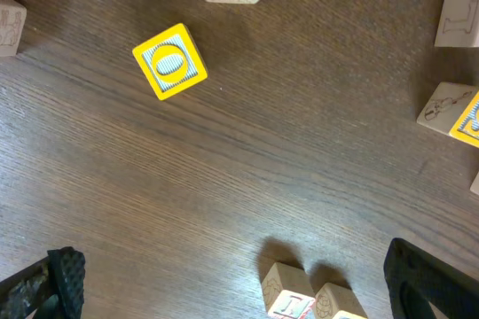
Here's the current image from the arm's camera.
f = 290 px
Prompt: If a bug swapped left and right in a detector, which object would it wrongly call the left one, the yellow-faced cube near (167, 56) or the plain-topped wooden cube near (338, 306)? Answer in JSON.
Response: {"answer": "the plain-topped wooden cube"}

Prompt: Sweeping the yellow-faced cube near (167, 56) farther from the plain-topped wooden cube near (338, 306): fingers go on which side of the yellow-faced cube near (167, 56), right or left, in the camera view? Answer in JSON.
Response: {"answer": "right"}

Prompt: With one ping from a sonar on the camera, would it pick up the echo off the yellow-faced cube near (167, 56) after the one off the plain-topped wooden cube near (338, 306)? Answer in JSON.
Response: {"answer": "no"}

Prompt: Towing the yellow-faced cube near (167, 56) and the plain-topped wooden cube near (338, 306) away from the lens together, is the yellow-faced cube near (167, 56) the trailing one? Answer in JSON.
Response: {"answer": "yes"}

